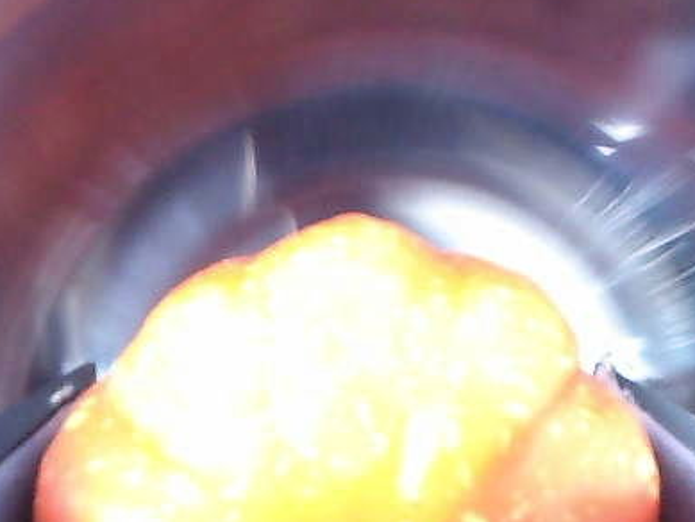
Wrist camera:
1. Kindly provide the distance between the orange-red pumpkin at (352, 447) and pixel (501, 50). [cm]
Looks like 12.0 cm.
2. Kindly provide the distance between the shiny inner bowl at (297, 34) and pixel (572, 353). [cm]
Looks like 9.9 cm.
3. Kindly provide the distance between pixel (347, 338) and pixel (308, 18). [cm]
Looks like 9.6 cm.
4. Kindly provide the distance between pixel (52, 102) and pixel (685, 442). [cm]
Looks like 12.1 cm.
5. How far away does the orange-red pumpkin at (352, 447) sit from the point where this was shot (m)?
The orange-red pumpkin at (352, 447) sits about 0.084 m away.
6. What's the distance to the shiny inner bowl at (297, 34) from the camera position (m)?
0.167 m from the camera.
